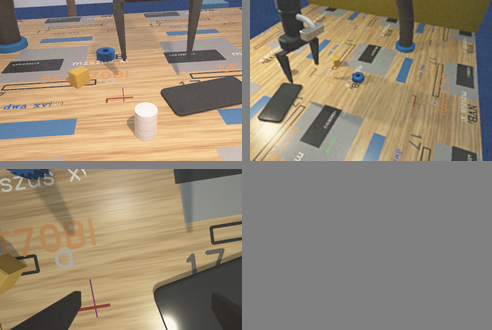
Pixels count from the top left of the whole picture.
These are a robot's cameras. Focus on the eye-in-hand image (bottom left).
how far is the hand from the block at the finger tips
[A] 0.14 m
[B] 0.20 m
[A] 0.14 m

how far is the hand from the phone at the finger tips
[A] 0.12 m
[B] 0.19 m
[A] 0.12 m

